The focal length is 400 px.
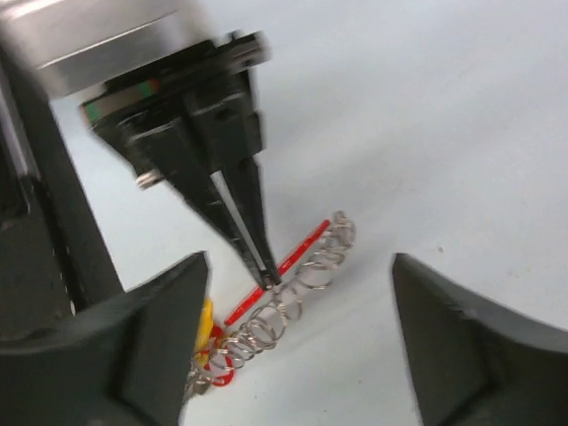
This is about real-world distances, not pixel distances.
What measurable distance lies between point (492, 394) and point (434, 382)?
0.034m

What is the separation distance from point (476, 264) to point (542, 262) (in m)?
0.054

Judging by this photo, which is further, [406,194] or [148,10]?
[406,194]

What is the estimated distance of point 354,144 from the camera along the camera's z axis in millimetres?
372

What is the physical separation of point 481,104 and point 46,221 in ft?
1.394

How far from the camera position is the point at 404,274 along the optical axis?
132 millimetres

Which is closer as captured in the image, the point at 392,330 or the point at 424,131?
the point at 392,330

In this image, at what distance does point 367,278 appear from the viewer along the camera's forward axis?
12.67 inches

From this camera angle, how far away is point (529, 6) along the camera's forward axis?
0.422 m

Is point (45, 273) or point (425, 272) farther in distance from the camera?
point (45, 273)

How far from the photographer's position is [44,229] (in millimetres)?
365

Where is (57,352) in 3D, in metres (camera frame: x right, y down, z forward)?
(-0.035, 0.022, 0.062)

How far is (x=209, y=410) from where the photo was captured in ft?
0.971

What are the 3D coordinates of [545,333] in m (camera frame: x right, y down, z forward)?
(0.051, 0.023, 0.074)

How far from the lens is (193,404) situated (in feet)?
0.980

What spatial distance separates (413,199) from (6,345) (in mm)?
322

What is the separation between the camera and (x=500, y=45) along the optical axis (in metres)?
0.404
